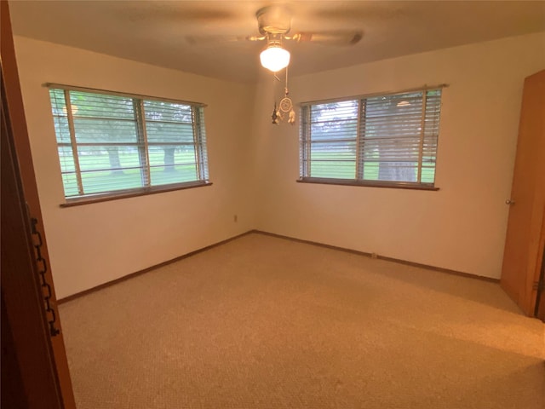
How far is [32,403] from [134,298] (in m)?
2.47

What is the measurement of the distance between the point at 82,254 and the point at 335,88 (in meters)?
3.47

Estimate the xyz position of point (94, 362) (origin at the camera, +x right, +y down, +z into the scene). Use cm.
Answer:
(-124, 110, 205)

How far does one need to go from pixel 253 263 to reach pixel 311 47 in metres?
2.53

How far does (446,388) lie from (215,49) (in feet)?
10.7

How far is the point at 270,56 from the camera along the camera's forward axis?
2037 millimetres

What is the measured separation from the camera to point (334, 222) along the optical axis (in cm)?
412

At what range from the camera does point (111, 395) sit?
1771 millimetres

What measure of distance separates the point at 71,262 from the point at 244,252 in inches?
79.5

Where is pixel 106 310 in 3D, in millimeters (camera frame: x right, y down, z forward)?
(-1533, 982, 2717)

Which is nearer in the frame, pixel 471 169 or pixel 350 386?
pixel 350 386

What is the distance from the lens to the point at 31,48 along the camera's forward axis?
8.16 ft

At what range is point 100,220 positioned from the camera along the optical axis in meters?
3.08

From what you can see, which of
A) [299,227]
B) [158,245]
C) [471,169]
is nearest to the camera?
[471,169]

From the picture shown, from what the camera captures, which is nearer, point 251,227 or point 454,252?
point 454,252

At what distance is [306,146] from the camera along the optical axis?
13.9 ft

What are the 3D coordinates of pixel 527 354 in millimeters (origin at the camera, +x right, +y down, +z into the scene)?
(1767, 1035, 2033)

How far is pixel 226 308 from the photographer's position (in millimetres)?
2721

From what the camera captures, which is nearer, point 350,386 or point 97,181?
point 350,386

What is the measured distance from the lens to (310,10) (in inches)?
81.4

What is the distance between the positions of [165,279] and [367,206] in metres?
2.61

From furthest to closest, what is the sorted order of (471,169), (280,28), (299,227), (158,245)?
(299,227) > (158,245) > (471,169) > (280,28)

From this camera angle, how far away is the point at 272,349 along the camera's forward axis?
7.03 feet
